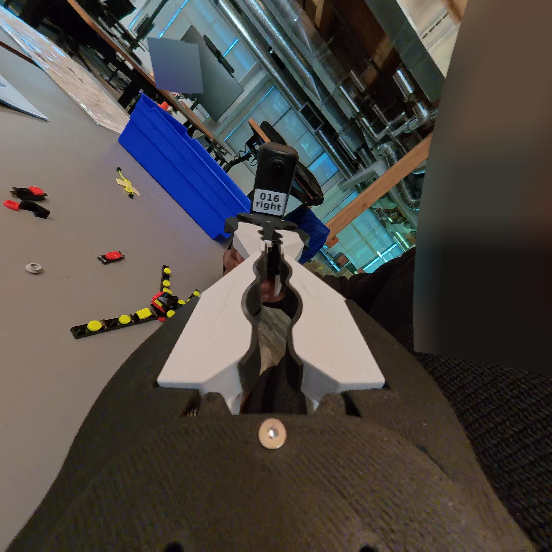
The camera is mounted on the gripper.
larger camera distance the point at (279, 55) or the point at (336, 26): point at (279, 55)
larger camera distance the point at (375, 101) or the point at (285, 197): point at (375, 101)
larger camera distance the point at (93, 330) or the point at (222, 4): point at (222, 4)
lens-to-point at (535, 533) distance (cm): 10
